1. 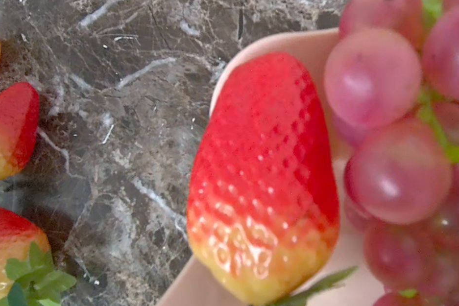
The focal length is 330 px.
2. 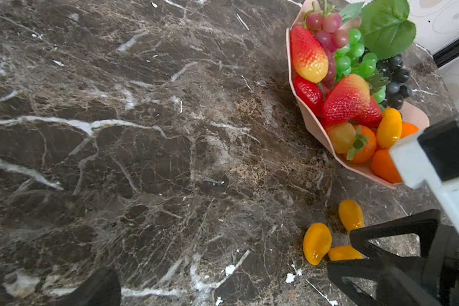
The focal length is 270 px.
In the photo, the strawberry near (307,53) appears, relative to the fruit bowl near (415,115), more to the left.
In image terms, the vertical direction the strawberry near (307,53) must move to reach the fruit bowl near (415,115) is down.
